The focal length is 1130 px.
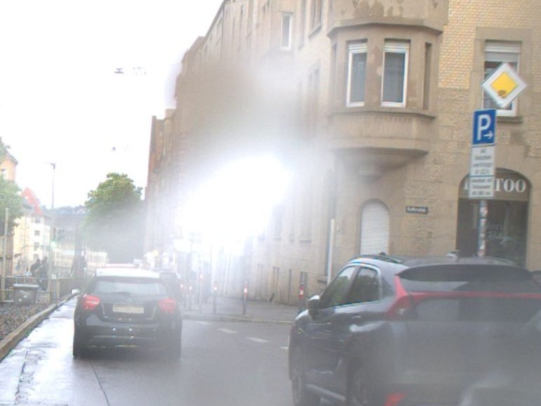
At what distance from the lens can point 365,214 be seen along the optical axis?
108ft

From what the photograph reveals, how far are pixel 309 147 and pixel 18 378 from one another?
25.6m

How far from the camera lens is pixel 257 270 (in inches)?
2000

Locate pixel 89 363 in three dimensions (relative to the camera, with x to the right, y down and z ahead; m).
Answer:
(-2.73, 2.31, 16.96)

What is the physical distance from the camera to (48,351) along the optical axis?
18.8m

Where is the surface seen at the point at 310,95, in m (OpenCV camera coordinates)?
(1.35, -3.56, 40.16)

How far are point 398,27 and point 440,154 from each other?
3.53 metres

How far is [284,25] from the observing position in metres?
46.9

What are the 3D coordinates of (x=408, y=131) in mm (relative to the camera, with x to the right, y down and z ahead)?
(3663, -1808, 31311)

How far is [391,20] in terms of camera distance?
102 ft

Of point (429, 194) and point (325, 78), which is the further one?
point (325, 78)

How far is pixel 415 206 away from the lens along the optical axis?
31.7 m

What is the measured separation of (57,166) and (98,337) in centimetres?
2689

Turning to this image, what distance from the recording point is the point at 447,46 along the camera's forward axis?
3206 cm

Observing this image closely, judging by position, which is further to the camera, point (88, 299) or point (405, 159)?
point (405, 159)

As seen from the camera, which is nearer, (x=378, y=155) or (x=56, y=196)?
(x=378, y=155)

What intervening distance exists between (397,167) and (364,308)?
22636 mm

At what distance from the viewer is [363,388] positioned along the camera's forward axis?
9490mm

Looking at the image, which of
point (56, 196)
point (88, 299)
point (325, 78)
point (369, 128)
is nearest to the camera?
point (88, 299)

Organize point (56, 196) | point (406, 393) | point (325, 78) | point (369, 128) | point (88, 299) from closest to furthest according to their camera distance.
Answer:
point (406, 393) → point (88, 299) → point (369, 128) → point (325, 78) → point (56, 196)

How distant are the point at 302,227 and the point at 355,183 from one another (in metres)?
7.55

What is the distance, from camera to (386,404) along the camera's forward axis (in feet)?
30.9

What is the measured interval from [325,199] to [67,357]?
1988 centimetres
